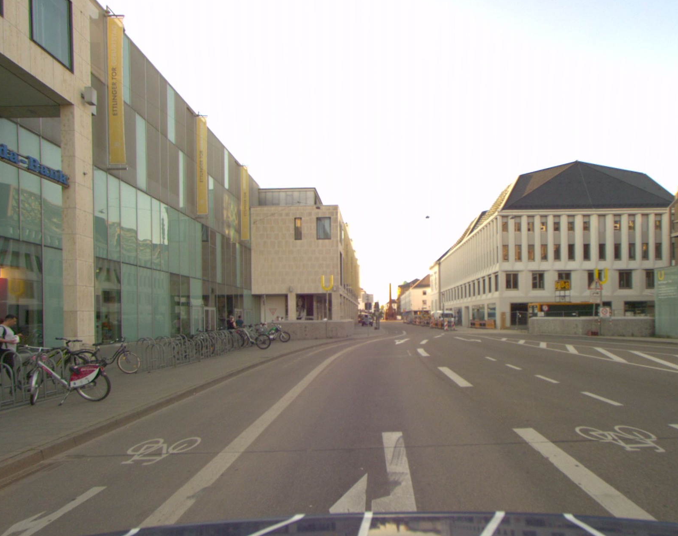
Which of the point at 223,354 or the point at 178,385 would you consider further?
the point at 223,354

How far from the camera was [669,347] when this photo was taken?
15.9 metres

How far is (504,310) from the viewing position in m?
41.8

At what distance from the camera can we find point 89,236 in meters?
15.3

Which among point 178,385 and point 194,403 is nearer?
point 194,403

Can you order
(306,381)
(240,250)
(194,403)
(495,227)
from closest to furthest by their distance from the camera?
(194,403) → (306,381) → (240,250) → (495,227)

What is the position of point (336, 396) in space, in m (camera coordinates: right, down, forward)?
(-0.05, 2.64, 7.79)

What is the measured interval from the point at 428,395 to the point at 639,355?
33.0 feet

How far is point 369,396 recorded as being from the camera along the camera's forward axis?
746cm

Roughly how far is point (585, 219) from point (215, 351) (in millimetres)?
43434

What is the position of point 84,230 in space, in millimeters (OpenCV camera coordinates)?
(-9131, -1270, 15184)

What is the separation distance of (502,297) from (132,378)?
39.1 meters

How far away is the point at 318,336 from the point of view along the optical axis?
2609 cm

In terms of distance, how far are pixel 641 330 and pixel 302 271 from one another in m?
31.8

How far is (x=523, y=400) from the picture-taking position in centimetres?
643

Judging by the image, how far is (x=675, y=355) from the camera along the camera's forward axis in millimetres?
12669

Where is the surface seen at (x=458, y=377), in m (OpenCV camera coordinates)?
(2.98, 2.71, 9.18)

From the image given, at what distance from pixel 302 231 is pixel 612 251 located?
34.6 metres

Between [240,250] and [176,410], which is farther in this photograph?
[240,250]

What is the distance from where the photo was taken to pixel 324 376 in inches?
410

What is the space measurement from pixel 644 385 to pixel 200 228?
30957 mm

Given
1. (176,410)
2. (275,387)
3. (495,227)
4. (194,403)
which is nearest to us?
(176,410)

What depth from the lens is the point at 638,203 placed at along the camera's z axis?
4224 centimetres
